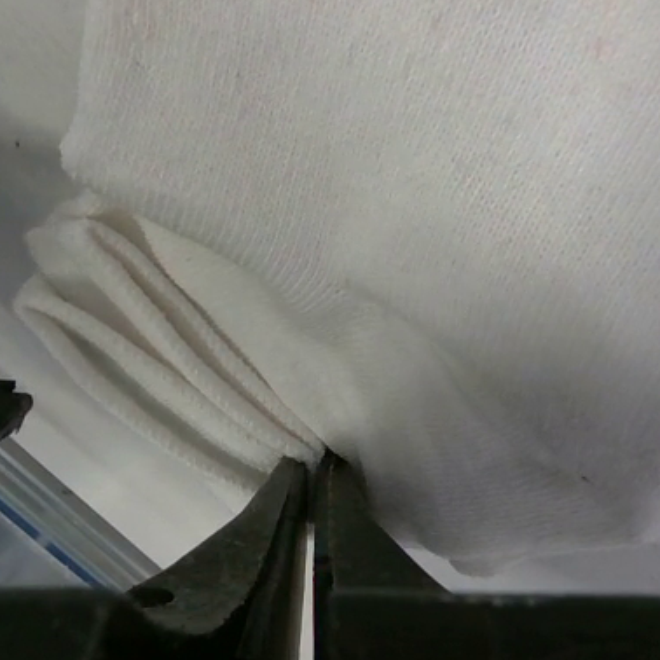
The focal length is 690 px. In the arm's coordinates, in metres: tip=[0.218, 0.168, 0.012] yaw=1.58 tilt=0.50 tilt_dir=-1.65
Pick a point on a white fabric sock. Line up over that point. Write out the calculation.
White fabric sock: at (479, 231)
Where the gripper would land: (322, 460)
Offset right in the image: about 0.027 m
Offset up in the image: about 0.071 m
Image right, in the arm's axes = (cos(yaw), sin(yaw)) = (cos(1.58), sin(1.58)) = (-0.009, 1.000)
Image up, in the arm's axes = (-sin(yaw), cos(yaw)) = (-1.000, -0.009)
Move = offset right * image right + offset up * image up = 0.027 * (-0.009, 1.000) + 0.071 * (-1.000, -0.009) = (-0.071, 0.026) m
Target = tip + move = (0.218, 0.168) + (-0.071, 0.026) = (0.147, 0.194) m
Distance to move = sqrt((-0.071)^2 + 0.026^2) = 0.076 m
Lined up before the move (within 0.02 m)? 0.076 >= 0.02, so no
